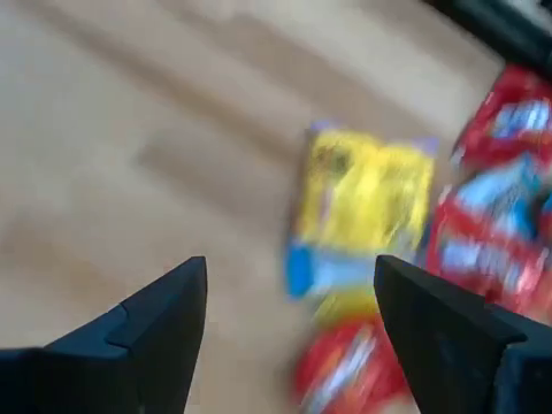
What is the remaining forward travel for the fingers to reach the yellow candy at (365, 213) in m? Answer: 0.113 m
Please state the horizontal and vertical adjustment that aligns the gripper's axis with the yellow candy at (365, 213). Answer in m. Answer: right by 0.051 m, down by 0.026 m
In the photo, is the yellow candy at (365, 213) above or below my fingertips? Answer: above
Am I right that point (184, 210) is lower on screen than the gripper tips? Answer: no
